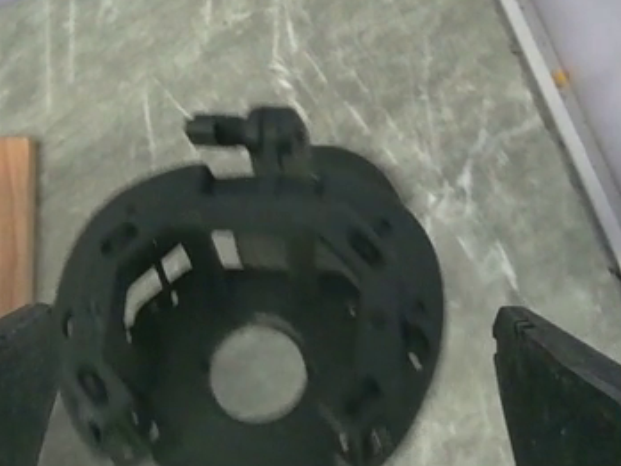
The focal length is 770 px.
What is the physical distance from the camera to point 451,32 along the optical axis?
1.698 ft

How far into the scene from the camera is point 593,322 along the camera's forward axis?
487mm

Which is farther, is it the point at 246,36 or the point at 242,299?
the point at 246,36

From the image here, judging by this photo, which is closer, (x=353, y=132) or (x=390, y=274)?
(x=390, y=274)

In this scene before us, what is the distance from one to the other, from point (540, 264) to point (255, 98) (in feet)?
0.710

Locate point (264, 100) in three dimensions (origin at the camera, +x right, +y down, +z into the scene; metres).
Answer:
(-0.031, -0.090, 0.521)

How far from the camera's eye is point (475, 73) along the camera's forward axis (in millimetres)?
513

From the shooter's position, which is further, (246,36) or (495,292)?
(246,36)

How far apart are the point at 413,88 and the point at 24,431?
423 millimetres

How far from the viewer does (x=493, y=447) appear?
1.585 ft

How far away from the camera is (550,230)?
1.629 feet

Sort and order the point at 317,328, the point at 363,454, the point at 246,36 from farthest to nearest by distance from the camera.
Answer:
the point at 246,36 > the point at 317,328 > the point at 363,454

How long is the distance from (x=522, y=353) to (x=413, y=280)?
0.076 meters

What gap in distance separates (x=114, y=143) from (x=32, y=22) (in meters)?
0.110

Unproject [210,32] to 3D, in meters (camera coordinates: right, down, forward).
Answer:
(-0.069, -0.139, 0.531)

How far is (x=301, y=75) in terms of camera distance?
1.712 ft

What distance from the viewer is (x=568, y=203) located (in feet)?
1.631

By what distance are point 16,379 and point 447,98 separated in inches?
16.76

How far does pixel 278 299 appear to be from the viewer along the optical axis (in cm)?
24.1

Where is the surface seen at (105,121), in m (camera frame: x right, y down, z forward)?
(-0.141, -0.077, 0.529)

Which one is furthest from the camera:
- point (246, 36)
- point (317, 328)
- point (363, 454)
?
point (246, 36)

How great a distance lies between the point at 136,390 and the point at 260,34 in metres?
0.365

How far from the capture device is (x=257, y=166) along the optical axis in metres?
0.230
